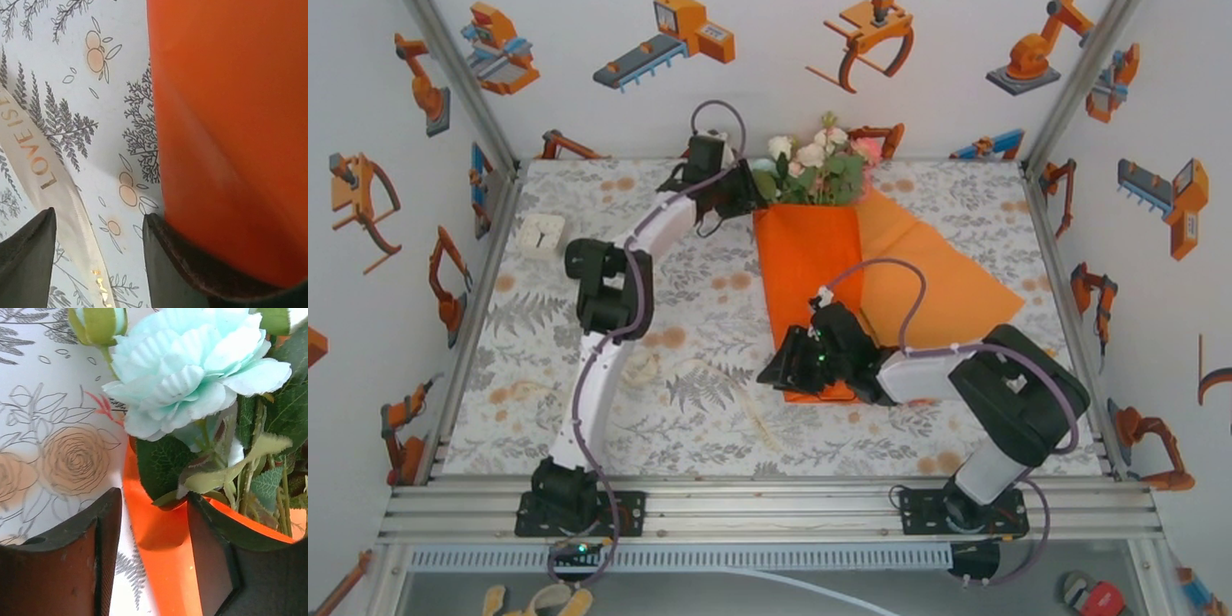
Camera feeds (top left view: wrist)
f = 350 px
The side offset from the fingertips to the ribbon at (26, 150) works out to 3.9 cm left.
